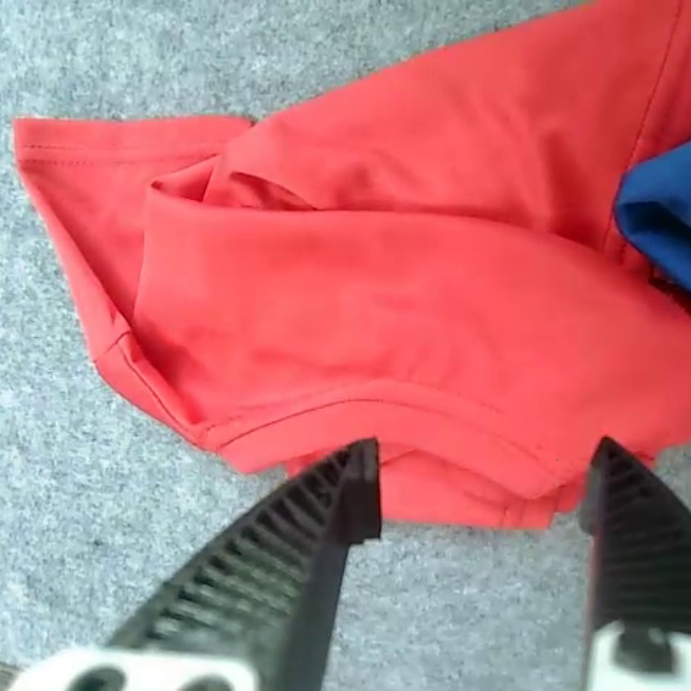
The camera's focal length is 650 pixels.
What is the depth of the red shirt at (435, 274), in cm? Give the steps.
Real span ≈ 17.0 cm
Endpoints: (393, 68), (487, 525)
Span in the image = sqrt((487 - 393)^2 + (525 - 68)^2) = 467 px
Depth = focal length * real span / span in the image = 650 * 17.0 / 467 = 23.7 cm
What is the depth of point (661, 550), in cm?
9.6
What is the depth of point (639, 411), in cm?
20.0
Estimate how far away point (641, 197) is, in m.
0.188
